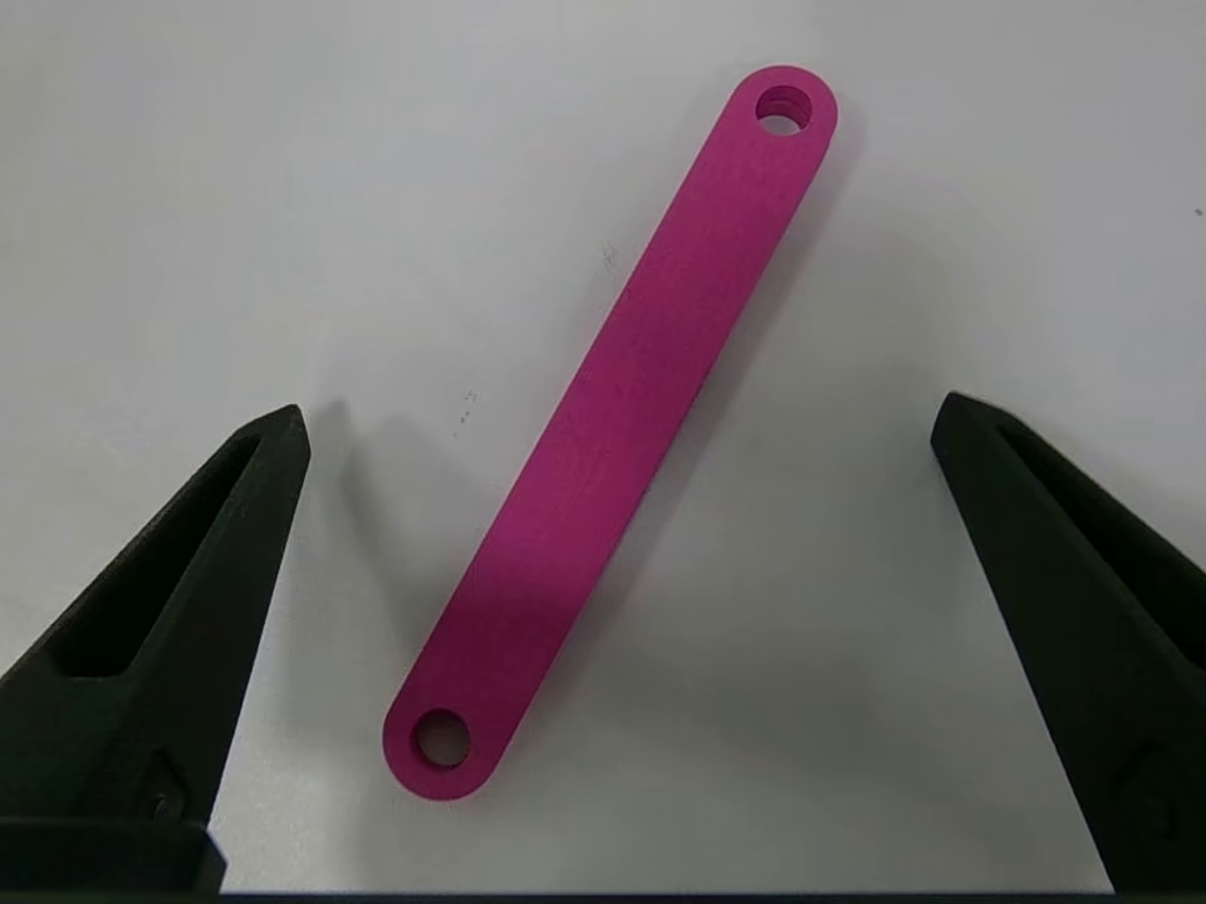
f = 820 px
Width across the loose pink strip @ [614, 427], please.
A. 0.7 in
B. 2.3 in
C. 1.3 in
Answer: A
